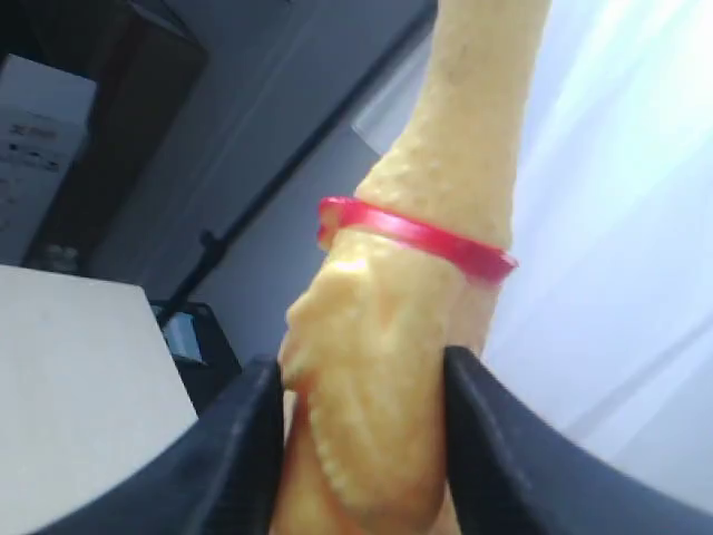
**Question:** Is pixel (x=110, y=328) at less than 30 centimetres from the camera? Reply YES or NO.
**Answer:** NO

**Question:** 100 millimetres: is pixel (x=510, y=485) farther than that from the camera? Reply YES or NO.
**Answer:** NO

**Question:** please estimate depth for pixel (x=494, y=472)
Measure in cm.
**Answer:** roughly 6.3 centimetres

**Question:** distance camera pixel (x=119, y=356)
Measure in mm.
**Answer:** roughly 592 millimetres

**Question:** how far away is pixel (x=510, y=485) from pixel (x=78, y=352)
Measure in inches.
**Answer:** roughly 23.2 inches

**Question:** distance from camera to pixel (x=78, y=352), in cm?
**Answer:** roughly 56.1 centimetres

